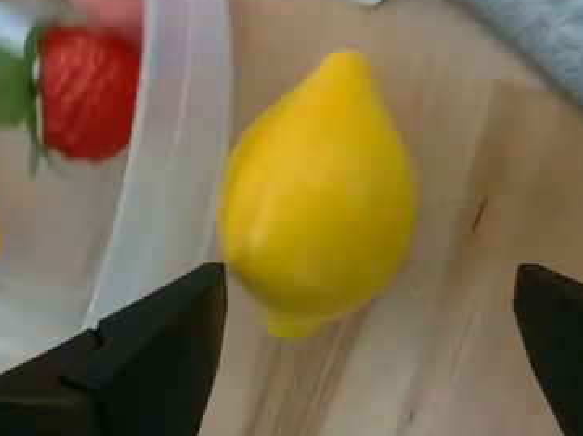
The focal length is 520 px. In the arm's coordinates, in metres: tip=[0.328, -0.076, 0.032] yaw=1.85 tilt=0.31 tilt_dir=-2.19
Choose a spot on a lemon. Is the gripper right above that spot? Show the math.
Lemon: at (317, 205)
Where the gripper would land: (372, 282)
Offset right in the image: about -0.010 m
Offset up in the image: about 0.016 m
Image right, in the arm's axes = (cos(yaw), sin(yaw)) = (cos(1.85), sin(1.85)) = (-0.276, 0.961)
Image up, in the arm's axes = (-sin(yaw), cos(yaw)) = (-0.961, -0.276)
Move = offset right * image right + offset up * image up = -0.010 * (-0.276, 0.961) + 0.016 * (-0.961, -0.276) = (-0.013, -0.014) m
New position = tip + move = (0.328, -0.076) + (-0.013, -0.014) = (0.315, -0.090) m
Length of the move = sqrt((-0.013)^2 + (-0.014)^2) = 0.019 m
Lined up (within 0.02 m)? 0.019 < 0.02, so yes
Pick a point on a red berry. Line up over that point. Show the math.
Red berry: at (88, 58)
Where the gripper would land: (372, 282)
Offset right in the image: about -0.061 m
Offset up in the image: about 0.047 m
Image right, in the arm's axes = (cos(yaw), sin(yaw)) = (cos(1.85), sin(1.85)) = (-0.276, 0.961)
Image up, in the arm's axes = (-sin(yaw), cos(yaw)) = (-0.961, -0.276)
Move = offset right * image right + offset up * image up = -0.061 * (-0.276, 0.961) + 0.047 * (-0.961, -0.276) = (-0.028, -0.072) m
New position = tip + move = (0.328, -0.076) + (-0.028, -0.072) = (0.300, -0.148) m
Length of the move = sqrt((-0.028)^2 + (-0.072)^2) = 0.077 m
Lined up before moving (within 0.02 m)? 0.077 >= 0.02, so no
